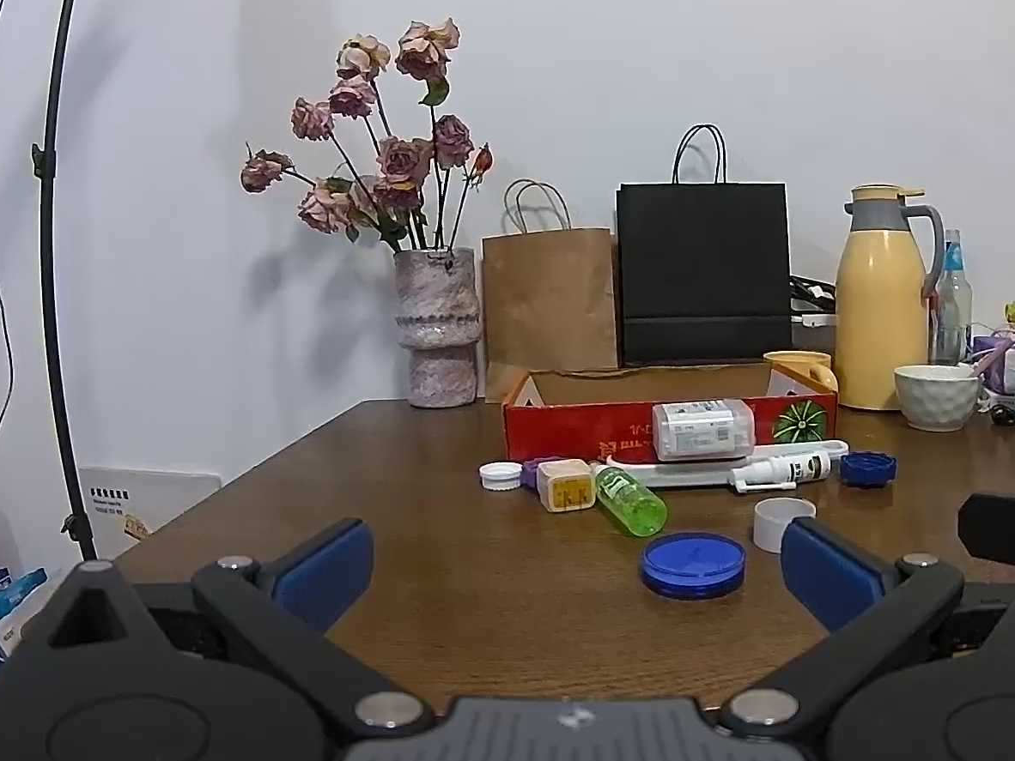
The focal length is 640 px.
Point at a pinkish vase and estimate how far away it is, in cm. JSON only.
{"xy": [436, 282], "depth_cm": 91.2}
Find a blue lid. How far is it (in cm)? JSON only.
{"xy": [684, 564], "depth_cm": 38.1}
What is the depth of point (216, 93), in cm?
99.3
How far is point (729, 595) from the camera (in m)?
0.360
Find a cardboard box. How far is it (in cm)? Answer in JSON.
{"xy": [556, 413], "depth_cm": 59.1}
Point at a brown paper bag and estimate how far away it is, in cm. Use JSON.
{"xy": [546, 282], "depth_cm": 97.1}
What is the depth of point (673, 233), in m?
0.911
